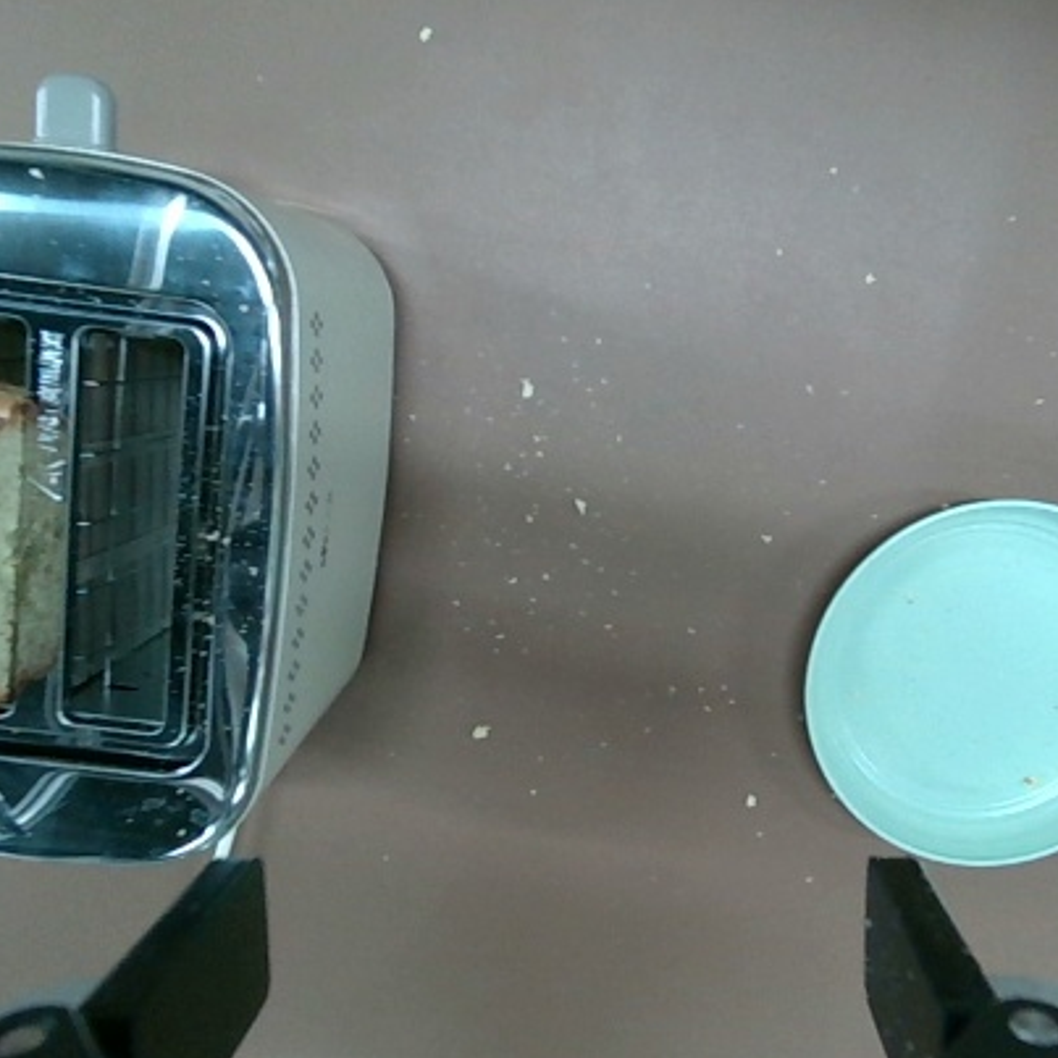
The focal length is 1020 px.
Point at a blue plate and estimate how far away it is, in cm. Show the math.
Position in the image: (996, 678)
Endpoints: (996, 502), (996, 865)
Size in the image = 865 - 502 = 363 px
Actual size: about 19.9 cm
Distance from the camera = focal length * actual size / size in the image = 1020 * 19.9 / 363 = 55.9 cm
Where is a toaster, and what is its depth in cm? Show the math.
Position in the image: (195, 332)
Endpoints: (92, 857), (116, 153)
Size in the image = sqrt((116 - 92)^2 + (857 - 153)^2) = 704 px
Actual size: about 24.2 cm
Distance from the camera = focal length * actual size / size in the image = 1020 * 24.2 / 704 = 35.1 cm
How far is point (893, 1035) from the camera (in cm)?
13.4
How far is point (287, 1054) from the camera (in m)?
0.578
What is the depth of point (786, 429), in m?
0.524
